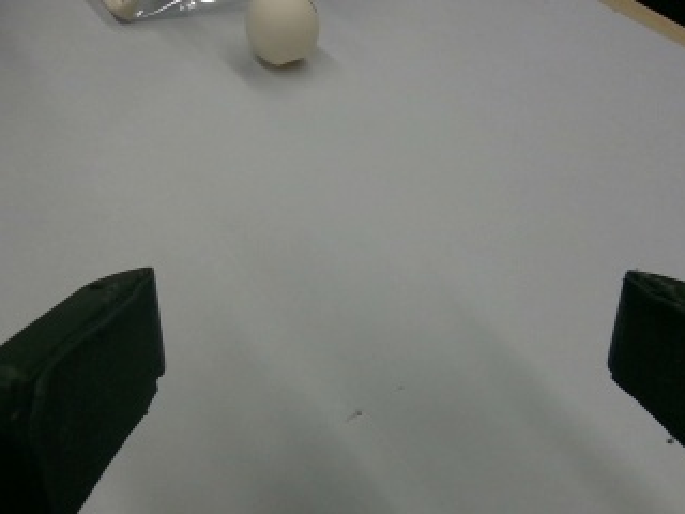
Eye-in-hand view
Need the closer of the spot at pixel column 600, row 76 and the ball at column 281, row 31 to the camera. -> The ball at column 281, row 31.
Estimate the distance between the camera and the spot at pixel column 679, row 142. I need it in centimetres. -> 27.1 centimetres.
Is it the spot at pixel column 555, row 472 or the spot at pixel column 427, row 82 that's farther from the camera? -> The spot at pixel column 427, row 82.
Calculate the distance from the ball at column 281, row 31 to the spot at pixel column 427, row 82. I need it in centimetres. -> 8.9 centimetres.
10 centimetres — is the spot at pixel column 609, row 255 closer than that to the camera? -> No.
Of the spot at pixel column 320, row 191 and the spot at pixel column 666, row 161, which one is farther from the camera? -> The spot at pixel column 666, row 161.
